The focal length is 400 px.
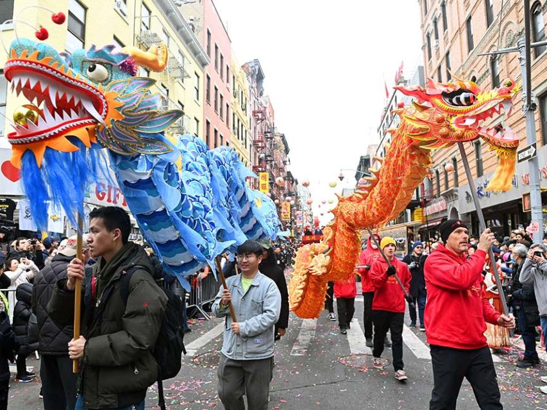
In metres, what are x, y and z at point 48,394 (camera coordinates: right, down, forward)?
(-1.79, 1.50, 3.16)

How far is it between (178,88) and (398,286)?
1653 centimetres

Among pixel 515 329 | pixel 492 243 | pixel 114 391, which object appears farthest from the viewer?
pixel 515 329

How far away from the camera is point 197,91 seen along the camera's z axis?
73.2ft

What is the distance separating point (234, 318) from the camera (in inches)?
132

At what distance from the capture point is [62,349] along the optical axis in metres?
3.08

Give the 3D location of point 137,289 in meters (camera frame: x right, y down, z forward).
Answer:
(-0.76, 0.47, 2.22)

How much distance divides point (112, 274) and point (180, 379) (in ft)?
11.6

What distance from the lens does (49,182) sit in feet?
7.67

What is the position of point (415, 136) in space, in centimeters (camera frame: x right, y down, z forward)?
(148, -71, 417)

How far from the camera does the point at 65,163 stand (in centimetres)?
242

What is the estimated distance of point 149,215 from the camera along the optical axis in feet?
10.5

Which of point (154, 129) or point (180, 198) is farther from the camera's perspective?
point (180, 198)

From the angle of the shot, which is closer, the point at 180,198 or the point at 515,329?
the point at 180,198

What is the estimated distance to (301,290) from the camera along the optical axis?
648 centimetres

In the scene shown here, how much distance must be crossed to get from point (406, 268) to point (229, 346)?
367 centimetres

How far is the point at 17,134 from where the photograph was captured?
89.5 inches

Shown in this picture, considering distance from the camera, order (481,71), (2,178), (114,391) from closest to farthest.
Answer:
(114,391) < (2,178) < (481,71)

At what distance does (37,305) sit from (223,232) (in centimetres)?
222

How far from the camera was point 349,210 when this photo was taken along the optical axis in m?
5.77

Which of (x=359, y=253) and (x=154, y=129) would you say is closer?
(x=154, y=129)

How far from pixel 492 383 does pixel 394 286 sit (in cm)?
240

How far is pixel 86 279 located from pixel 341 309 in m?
6.24
